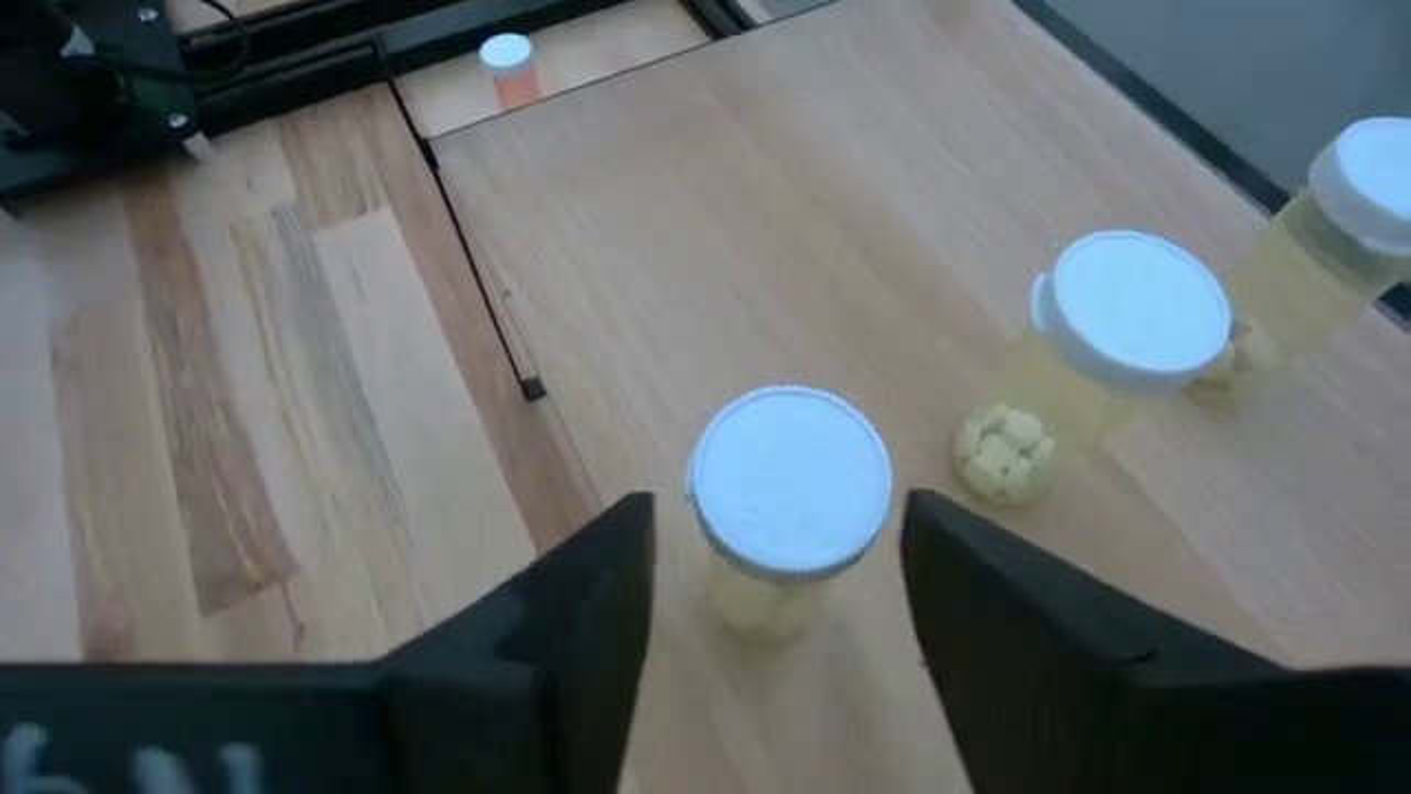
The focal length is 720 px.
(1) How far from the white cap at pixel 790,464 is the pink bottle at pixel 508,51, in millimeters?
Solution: Approximately 347 millimeters.
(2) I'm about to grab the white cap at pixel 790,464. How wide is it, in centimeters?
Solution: 2.6 centimeters
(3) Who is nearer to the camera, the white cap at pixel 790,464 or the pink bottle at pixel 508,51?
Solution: Going with the white cap.
